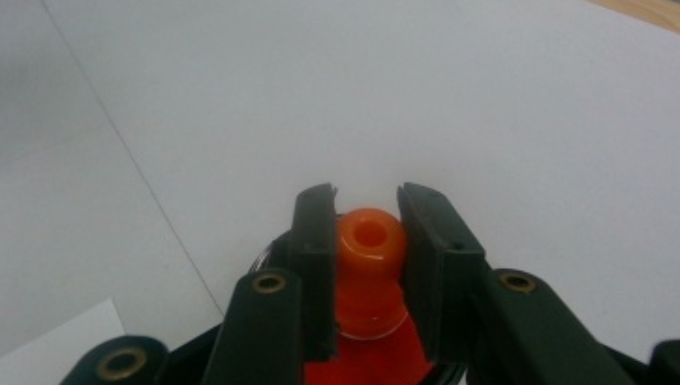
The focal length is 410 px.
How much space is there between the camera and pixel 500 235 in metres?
0.152

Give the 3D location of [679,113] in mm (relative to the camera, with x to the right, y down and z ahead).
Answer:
(164, -38, 200)

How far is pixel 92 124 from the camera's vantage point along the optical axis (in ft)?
0.638

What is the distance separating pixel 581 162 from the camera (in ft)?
0.584

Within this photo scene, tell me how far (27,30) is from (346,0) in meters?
0.206

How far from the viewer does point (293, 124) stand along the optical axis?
0.637 feet

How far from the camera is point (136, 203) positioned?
162 mm

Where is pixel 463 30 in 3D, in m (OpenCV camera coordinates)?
(0.075, -0.099, 0.252)

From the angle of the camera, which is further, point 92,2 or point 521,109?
point 92,2

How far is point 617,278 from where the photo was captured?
140 millimetres

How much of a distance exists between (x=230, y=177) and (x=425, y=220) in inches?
4.33

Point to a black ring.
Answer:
(370,370)

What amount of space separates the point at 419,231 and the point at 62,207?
150mm

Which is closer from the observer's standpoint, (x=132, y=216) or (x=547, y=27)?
(x=132, y=216)

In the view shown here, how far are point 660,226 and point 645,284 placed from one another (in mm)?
30

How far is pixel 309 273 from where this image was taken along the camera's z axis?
0.075 meters

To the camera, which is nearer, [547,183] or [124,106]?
[547,183]

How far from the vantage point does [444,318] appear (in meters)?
0.075
